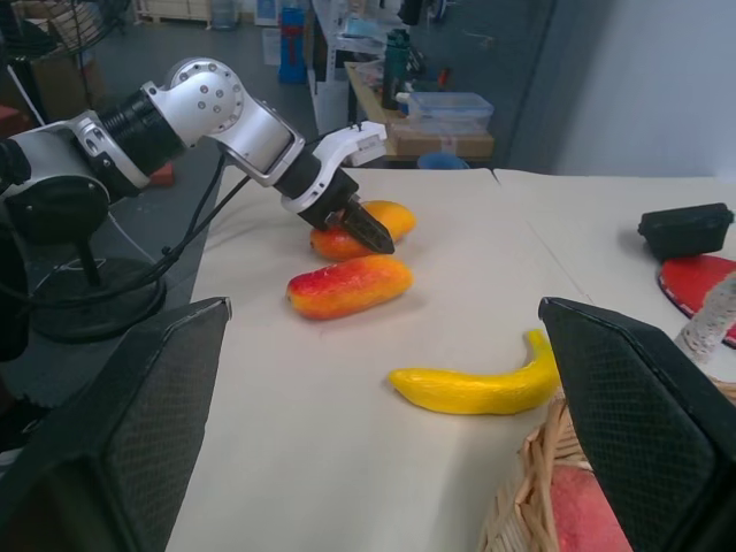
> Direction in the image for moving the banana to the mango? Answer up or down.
up
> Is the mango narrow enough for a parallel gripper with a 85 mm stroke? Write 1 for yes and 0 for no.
1
